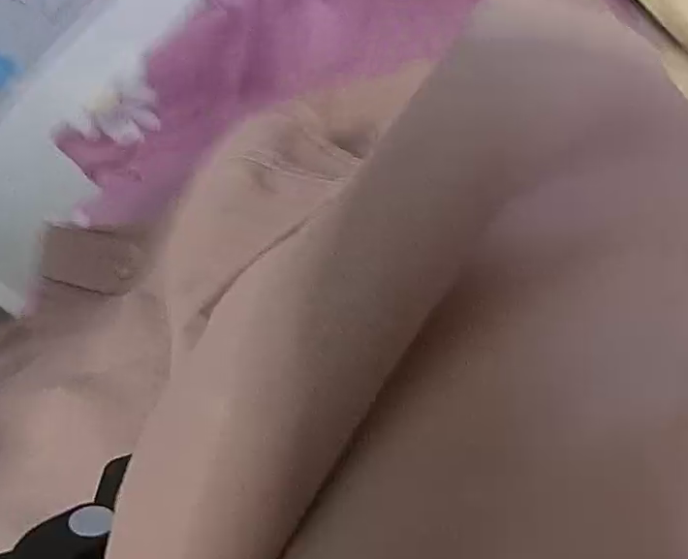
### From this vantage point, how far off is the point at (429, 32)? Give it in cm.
38.3 centimetres.

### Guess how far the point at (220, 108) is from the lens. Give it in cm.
53.6 centimetres.

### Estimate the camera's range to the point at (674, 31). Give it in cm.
18.9 centimetres.

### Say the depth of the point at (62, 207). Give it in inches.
33.5 inches.

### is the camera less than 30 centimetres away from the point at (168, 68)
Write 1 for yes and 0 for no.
0

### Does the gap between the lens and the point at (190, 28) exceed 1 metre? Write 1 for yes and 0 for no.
0

